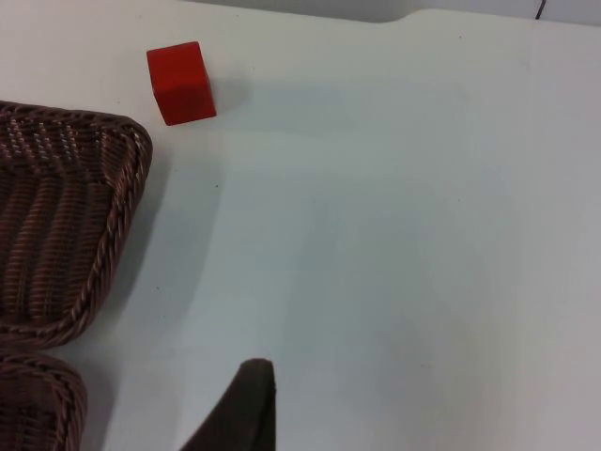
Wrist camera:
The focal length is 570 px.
Would the red cube at (x=178, y=72) mostly fit inside a crop of the image's right half?
no
Turn this picture through a half turn: is the dark brown woven wicker basket at (x=73, y=166) then on the left or right of it?
right
